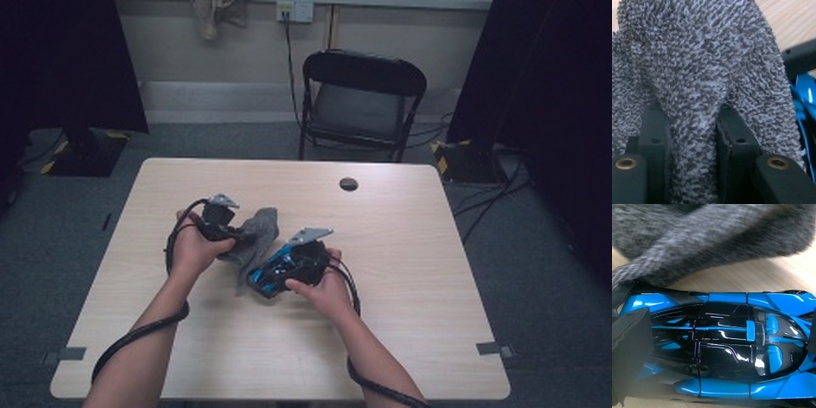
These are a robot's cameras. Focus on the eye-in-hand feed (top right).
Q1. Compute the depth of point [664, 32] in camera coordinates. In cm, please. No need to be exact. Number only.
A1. 8

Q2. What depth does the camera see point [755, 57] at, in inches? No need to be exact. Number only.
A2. 4

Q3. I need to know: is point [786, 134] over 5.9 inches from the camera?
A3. no

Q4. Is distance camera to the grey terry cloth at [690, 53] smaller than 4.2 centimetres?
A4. no

